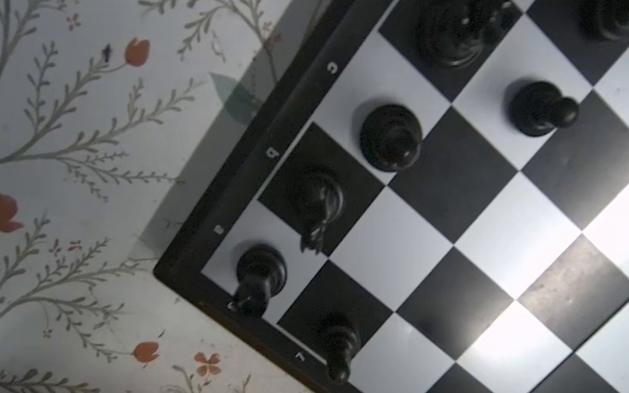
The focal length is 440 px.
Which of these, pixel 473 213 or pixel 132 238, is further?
pixel 132 238

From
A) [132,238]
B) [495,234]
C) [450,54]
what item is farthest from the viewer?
[132,238]

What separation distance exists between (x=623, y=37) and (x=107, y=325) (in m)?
0.209

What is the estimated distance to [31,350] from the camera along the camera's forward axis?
189mm

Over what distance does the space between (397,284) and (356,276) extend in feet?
0.051

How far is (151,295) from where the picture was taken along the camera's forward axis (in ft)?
0.595

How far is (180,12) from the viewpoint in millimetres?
160

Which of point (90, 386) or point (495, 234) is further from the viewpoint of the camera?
point (90, 386)

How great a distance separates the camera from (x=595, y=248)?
15.2 cm

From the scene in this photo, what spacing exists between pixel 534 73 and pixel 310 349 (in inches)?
4.66

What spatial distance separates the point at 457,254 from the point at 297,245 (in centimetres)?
5.7

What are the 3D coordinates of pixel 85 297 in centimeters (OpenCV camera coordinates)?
(-9.4, 4.0, 18.3)

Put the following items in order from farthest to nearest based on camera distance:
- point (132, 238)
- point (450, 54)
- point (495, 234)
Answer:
point (132, 238)
point (495, 234)
point (450, 54)

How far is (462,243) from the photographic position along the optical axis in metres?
0.154

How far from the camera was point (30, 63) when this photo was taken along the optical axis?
16.6 cm

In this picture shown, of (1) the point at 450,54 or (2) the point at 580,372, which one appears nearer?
(1) the point at 450,54

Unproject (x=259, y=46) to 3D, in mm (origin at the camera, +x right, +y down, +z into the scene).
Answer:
(-19, -47, 161)

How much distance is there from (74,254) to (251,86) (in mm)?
94

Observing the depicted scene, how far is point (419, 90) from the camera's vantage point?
14.4 centimetres

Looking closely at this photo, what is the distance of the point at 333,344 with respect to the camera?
155 millimetres

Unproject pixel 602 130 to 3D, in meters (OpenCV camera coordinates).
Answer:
(0.094, -0.020, 0.144)

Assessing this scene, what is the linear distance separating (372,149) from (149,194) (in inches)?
3.48

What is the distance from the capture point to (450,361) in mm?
163
